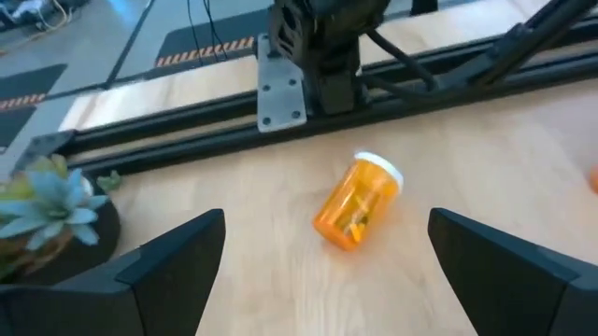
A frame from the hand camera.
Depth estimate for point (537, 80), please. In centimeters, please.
26.8 centimeters
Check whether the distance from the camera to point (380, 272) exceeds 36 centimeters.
no
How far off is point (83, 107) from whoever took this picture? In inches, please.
16.5 inches
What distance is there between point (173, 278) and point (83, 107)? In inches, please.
18.0 inches
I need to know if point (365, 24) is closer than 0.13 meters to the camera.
no
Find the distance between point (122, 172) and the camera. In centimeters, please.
32.0 centimeters
